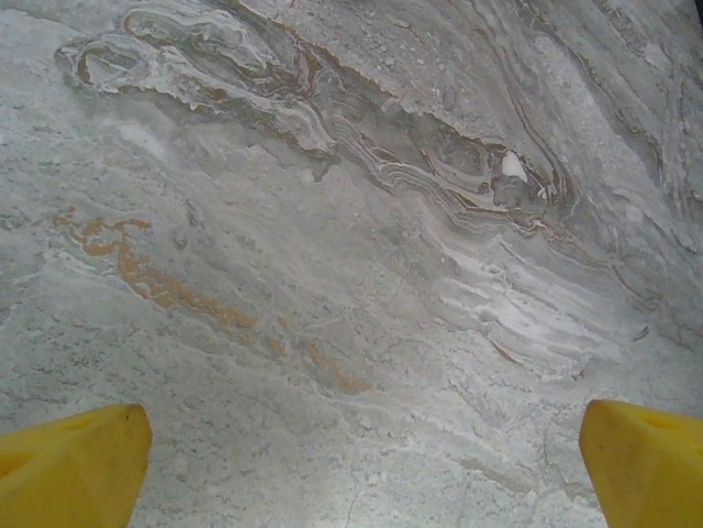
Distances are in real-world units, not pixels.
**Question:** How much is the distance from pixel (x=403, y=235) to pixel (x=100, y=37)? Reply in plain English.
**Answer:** Pixel (x=403, y=235) and pixel (x=100, y=37) sit about 142 mm from each other.

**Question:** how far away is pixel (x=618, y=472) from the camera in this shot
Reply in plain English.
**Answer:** Looking through the camera, pixel (x=618, y=472) is about 81 mm away.

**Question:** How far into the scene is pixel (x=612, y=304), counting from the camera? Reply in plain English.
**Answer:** The distance between the lens and pixel (x=612, y=304) is 281 mm.

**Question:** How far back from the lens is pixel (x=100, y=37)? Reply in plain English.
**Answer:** The z-distance from the camera to pixel (x=100, y=37) is 152 mm.

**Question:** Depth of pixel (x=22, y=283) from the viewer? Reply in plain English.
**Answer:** The distance from the camera to pixel (x=22, y=283) is 126 mm.

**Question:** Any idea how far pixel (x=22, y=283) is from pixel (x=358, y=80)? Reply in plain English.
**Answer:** Straight-line distance, pixel (x=22, y=283) to pixel (x=358, y=80): 162 mm.

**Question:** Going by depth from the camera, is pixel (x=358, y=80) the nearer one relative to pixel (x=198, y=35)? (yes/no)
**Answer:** no

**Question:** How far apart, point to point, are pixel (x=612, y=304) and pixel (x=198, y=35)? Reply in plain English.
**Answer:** The real-world distance between pixel (x=612, y=304) and pixel (x=198, y=35) is approximately 282 mm.

